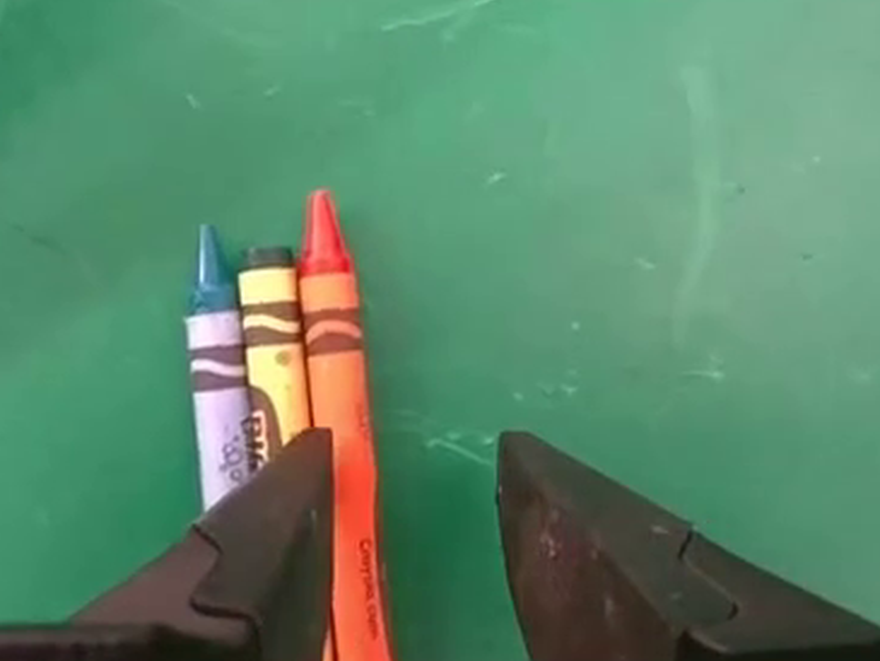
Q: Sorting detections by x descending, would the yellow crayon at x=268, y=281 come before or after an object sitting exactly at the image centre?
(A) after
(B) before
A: (A)
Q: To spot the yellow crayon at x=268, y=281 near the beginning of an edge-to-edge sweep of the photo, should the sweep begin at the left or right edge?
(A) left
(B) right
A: (A)
